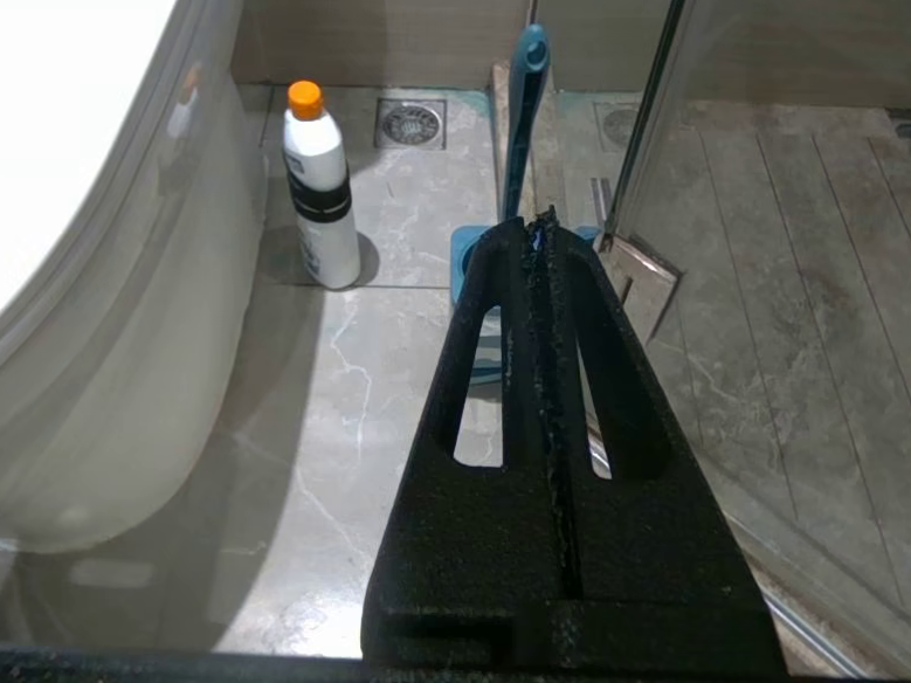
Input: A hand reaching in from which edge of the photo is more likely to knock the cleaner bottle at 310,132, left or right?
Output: left
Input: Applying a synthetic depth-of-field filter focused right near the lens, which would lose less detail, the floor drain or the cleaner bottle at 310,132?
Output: the cleaner bottle
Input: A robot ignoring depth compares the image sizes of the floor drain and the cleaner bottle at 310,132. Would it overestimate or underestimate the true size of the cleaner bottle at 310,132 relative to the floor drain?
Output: overestimate
